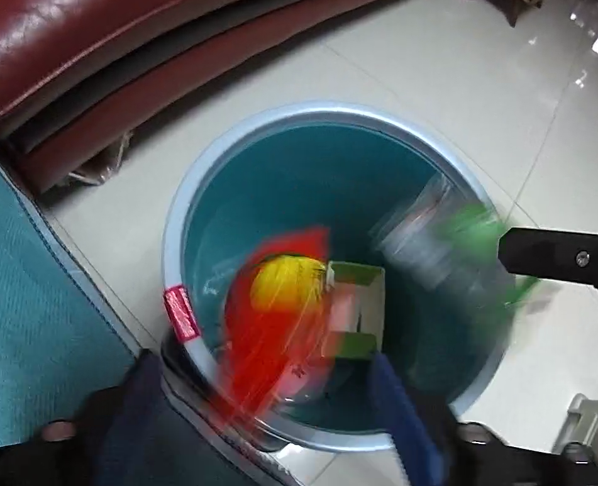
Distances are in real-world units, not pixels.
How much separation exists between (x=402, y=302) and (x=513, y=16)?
1.63 m

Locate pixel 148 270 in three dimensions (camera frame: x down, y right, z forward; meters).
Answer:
(0.047, -0.259, 0.631)

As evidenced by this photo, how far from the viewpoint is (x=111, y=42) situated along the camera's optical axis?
394mm

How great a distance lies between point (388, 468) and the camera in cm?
56.8

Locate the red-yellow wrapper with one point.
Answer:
(275, 317)

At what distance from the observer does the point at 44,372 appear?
4.61 inches

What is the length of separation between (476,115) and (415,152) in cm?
84.5

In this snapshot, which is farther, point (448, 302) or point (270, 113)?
point (448, 302)

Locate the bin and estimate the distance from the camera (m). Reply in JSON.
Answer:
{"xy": [175, 229], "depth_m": 0.211}

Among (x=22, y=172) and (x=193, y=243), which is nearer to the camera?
(x=193, y=243)

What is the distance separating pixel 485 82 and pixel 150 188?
1.02 m

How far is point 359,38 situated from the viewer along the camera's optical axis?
39.23 inches

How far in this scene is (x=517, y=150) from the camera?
946 millimetres

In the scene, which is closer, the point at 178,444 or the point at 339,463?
the point at 178,444

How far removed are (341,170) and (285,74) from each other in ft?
2.15

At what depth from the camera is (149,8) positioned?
1.323ft

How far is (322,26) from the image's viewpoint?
0.99 metres

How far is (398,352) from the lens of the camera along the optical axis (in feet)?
1.16

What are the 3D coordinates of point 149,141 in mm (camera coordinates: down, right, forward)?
(-213, -302, 733)
